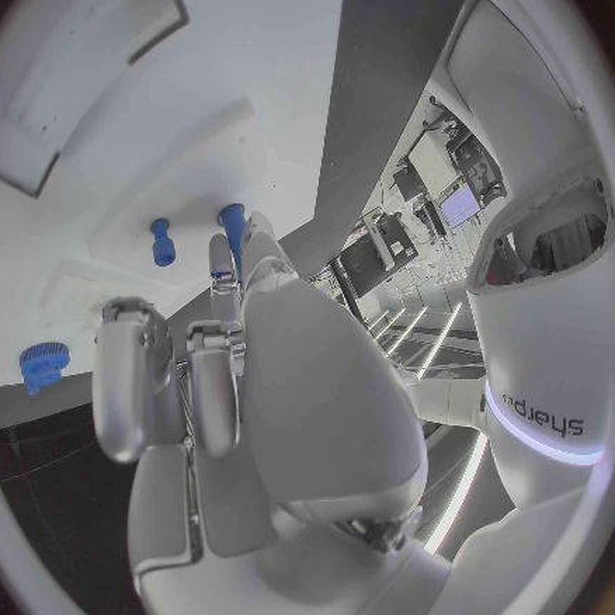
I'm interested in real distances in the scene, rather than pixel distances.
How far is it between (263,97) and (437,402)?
20.77 inches

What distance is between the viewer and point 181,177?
0.075 meters

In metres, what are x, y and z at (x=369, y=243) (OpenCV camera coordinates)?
(0.438, -0.352, 1.256)

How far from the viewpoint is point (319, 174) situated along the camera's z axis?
15.6 centimetres

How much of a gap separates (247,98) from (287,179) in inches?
2.80

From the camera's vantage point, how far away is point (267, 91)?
0.214 ft

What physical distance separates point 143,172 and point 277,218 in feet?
0.421

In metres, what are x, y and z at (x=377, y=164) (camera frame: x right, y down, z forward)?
(0.088, -0.140, 0.201)

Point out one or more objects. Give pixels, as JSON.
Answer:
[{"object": "board", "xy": [87, 121]}]

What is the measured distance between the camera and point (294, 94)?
0.243ft

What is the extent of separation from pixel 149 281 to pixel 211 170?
97 millimetres

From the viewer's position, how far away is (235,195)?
0.114 m

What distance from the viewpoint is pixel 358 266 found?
128.6cm

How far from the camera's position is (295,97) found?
2.99 inches

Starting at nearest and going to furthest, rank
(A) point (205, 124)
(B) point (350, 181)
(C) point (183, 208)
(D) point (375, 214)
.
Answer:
(A) point (205, 124), (C) point (183, 208), (B) point (350, 181), (D) point (375, 214)

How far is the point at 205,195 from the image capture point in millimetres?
97

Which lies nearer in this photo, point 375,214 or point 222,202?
point 222,202

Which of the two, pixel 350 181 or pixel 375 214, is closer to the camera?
pixel 350 181
